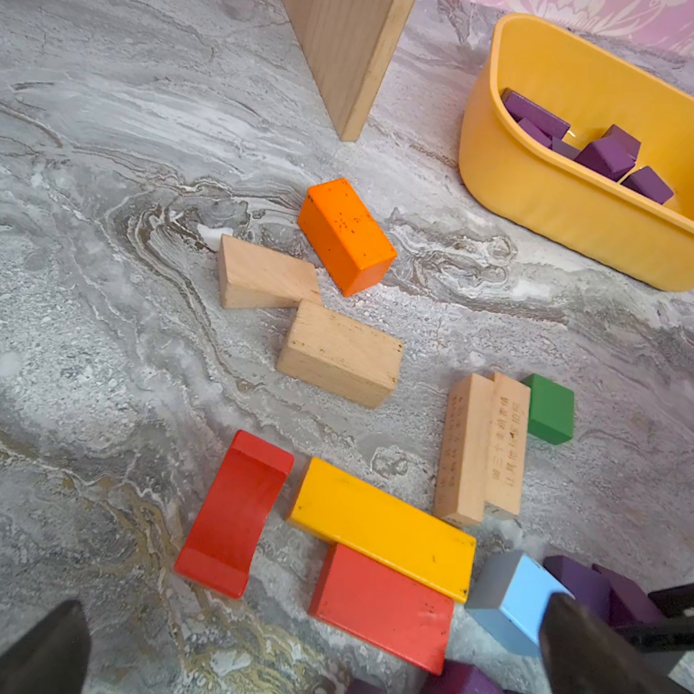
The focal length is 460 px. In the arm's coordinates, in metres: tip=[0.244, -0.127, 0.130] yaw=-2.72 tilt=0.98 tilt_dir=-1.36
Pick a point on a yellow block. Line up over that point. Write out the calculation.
Yellow block: pixel (347, 512)
Going straight down, the gripper lands at: (233, 615)
Gap right in the image ≈ 0.047 m
Gap up in the image ≈ 0.039 m
Image right, in the arm's axes = (cos(yaw), sin(yaw)) = (cos(-2.72), sin(-2.72)) = (-0.912, -0.409)
Image up, in the arm's axes = (-sin(yaw), cos(yaw)) = (0.409, -0.912)
Move = gap right * image right + gap up * image up = 0.047 * (-0.912, -0.409) + 0.039 * (0.409, -0.912) = (-0.027, -0.055) m
New position = tip + move = (0.244, -0.127) + (-0.027, -0.055) = (0.217, -0.182) m
Distance to move = sqrt((-0.027)^2 + (-0.055)^2) = 0.061 m
Lined up before the move (within 0.02 m)? 0.061 >= 0.02, so no
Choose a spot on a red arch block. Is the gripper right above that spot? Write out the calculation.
Red arch block: pixel (214, 561)
Going straight down, the gripper lands at: (233, 615)
Gap right in the image ≈ -0.012 m
Gap up in the image ≈ 0.017 m
Image right, in the arm's axes = (cos(yaw), sin(yaw)) = (cos(-2.72), sin(-2.72)) = (-0.912, -0.409)
Image up, in the arm's axes = (-sin(yaw), cos(yaw)) = (0.409, -0.912)
Move = gap right * image right + gap up * image up = -0.012 * (-0.912, -0.409) + 0.017 * (0.409, -0.912) = (0.018, -0.011) m
New position = tip + move = (0.244, -0.127) + (0.018, -0.011) = (0.262, -0.138) m
Distance to move = sqrt(0.018^2 + (-0.011)^2) = 0.021 m
Lined up (within 0.02 m)? 0.021 >= 0.02, so no
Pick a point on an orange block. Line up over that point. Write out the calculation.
Orange block: pixel (347, 238)
Going straight down, the gripper lands at: (233, 615)
Gap right in the image ≈ 0.046 m
Gap up in the image ≈ 0.180 m
Image right, in the arm's axes = (cos(yaw), sin(yaw)) = (cos(-2.72), sin(-2.72)) = (-0.912, -0.409)
Image up, in the arm's axes = (-sin(yaw), cos(yaw)) = (0.409, -0.912)
Move = gap right * image right + gap up * image up = 0.046 * (-0.912, -0.409) + 0.180 * (0.409, -0.912) = (0.032, -0.183) m
New position = tip + move = (0.244, -0.127) + (0.032, -0.183) = (0.276, -0.310) m
Distance to move = sqrt(0.032^2 + (-0.183)^2) = 0.186 m
Lined up before the move (within 0.02 m)? 0.186 >= 0.02, so no
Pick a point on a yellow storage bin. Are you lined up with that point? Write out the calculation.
Yellow storage bin: pixel (675, 244)
Going straight down, the gripper lands at: (233, 615)
Gap right in the image ≈ 0.285 m
Gap up in the image ≈ 0.215 m
Image right, in the arm's axes = (cos(yaw), sin(yaw)) = (cos(-2.72), sin(-2.72)) = (-0.912, -0.409)
Image up, in the arm's axes = (-sin(yaw), cos(yaw)) = (0.409, -0.912)
Move = gap right * image right + gap up * image up = 0.285 * (-0.912, -0.409) + 0.215 * (0.409, -0.912) = (-0.172, -0.313) m
New position = tip + move = (0.244, -0.127) + (-0.172, -0.313) = (0.072, -0.440) m
Distance to move = sqrt((-0.172)^2 + (-0.313)^2) = 0.357 m
Lined up (within 0.02 m)? 0.357 >= 0.02, so no
